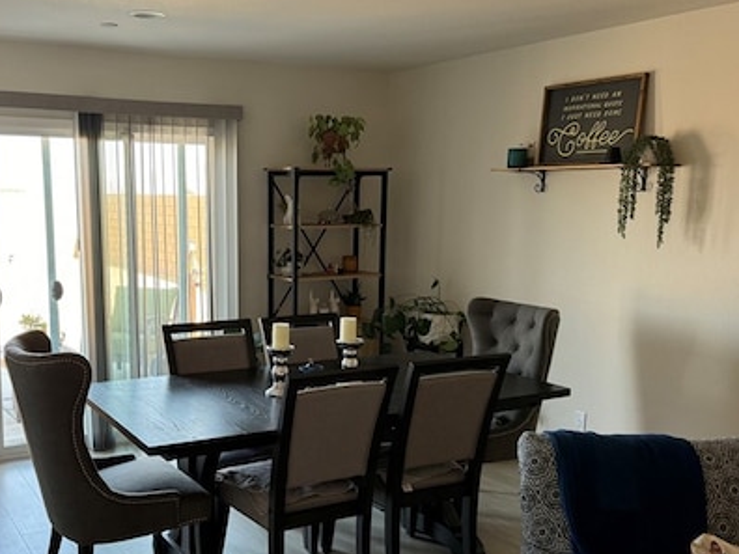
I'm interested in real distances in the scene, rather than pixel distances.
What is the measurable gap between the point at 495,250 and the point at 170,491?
9.46 ft

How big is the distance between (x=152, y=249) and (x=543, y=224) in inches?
93.1

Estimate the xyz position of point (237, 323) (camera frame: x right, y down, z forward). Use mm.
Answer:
(-660, 233, 4016)

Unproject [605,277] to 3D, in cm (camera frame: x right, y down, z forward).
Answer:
(125, 1, 451)

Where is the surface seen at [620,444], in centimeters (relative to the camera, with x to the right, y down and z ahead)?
(67, 46, 226)

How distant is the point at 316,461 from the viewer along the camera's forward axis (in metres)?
2.89

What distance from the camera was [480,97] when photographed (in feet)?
17.1

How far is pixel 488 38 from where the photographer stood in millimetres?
4629

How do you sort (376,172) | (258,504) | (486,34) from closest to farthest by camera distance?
(258,504) < (486,34) < (376,172)

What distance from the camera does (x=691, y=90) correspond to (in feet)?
13.4

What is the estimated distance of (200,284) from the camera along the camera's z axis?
526 cm

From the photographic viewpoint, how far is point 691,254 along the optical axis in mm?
4105

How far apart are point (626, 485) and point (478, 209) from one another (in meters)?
3.23

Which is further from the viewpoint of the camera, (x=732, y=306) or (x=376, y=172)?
(x=376, y=172)

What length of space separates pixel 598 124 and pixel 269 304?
2.37m

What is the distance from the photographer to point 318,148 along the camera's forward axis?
18.0 feet

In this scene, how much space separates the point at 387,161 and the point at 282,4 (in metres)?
2.41

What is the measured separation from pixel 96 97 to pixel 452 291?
8.41ft

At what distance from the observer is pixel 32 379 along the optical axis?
2.56 meters

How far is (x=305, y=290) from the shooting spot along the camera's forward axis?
5.75 m

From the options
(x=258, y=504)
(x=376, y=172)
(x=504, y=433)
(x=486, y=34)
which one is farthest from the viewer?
(x=376, y=172)

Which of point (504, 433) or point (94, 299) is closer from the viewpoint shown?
point (504, 433)

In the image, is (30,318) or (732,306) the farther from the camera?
(30,318)
